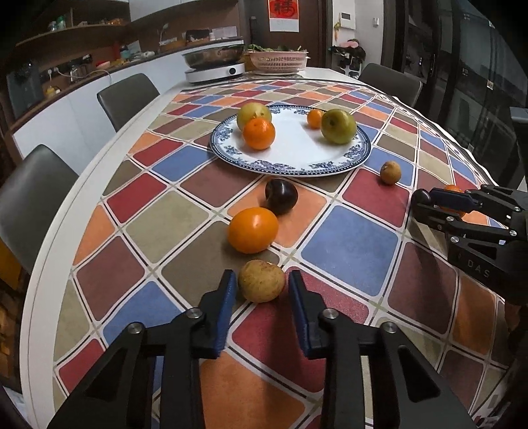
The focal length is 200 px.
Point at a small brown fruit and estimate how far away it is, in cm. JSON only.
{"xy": [261, 280], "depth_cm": 11.2}
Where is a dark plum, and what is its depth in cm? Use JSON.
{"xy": [281, 195], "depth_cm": 15.9}
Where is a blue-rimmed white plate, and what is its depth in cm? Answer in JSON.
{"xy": [297, 158], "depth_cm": 22.0}
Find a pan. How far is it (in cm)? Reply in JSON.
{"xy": [214, 55], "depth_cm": 53.6}
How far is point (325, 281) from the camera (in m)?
0.132
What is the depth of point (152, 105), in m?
0.511
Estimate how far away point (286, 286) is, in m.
0.131
